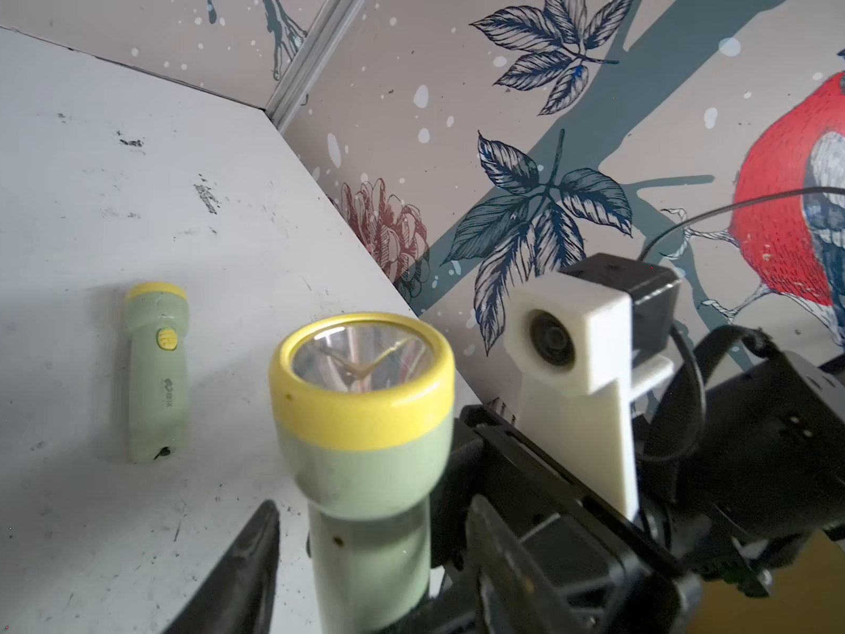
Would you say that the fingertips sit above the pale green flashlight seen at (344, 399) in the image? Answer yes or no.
No
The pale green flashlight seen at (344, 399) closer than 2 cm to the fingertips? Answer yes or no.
No
